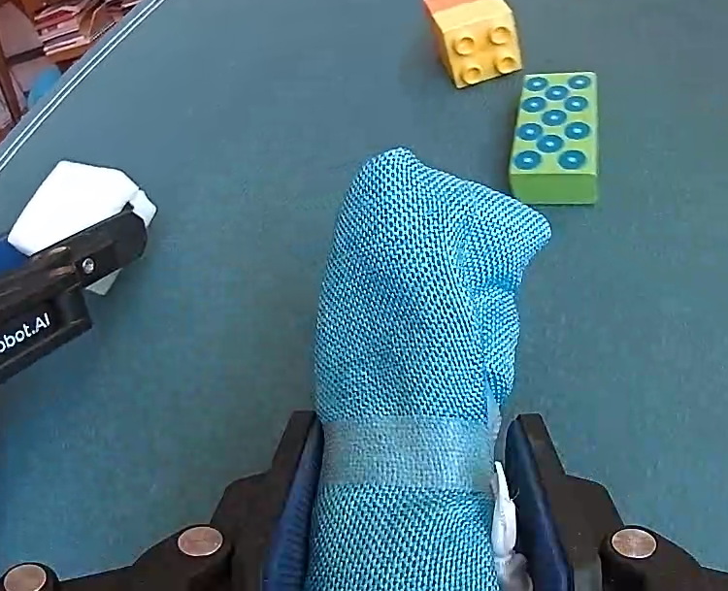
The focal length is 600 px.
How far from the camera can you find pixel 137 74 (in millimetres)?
398

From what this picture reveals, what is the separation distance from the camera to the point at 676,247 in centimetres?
17.0

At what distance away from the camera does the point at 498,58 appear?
0.789ft

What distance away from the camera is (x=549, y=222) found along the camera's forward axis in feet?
0.633

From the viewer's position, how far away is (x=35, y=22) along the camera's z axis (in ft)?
6.240

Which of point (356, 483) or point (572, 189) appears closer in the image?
point (356, 483)

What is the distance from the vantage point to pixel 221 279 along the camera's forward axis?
22.8 centimetres

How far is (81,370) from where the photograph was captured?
0.225 meters

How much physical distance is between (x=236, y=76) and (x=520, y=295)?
0.237 meters

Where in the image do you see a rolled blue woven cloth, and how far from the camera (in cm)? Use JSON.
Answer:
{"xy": [422, 353], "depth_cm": 10.7}

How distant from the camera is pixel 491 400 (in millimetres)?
109

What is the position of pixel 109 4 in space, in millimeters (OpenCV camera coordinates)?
(-903, -990, 1767)

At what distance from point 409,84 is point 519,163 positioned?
3.89 inches

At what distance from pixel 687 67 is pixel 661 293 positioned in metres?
0.124

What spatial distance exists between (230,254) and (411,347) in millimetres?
144

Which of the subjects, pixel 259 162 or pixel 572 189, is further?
pixel 259 162

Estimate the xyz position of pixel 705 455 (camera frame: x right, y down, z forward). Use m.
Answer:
(0.086, 0.042, 0.131)
